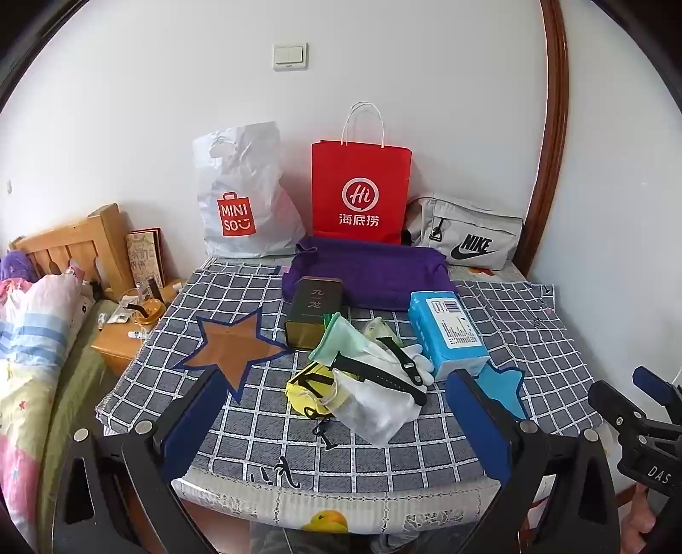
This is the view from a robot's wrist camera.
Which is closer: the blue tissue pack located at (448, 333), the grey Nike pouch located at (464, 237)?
the blue tissue pack

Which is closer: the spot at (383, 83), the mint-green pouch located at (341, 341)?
the mint-green pouch located at (341, 341)

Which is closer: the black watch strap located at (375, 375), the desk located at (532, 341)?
the black watch strap

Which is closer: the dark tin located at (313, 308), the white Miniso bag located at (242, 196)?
the dark tin

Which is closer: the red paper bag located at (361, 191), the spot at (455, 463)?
the spot at (455, 463)

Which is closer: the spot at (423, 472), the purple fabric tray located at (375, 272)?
the spot at (423, 472)

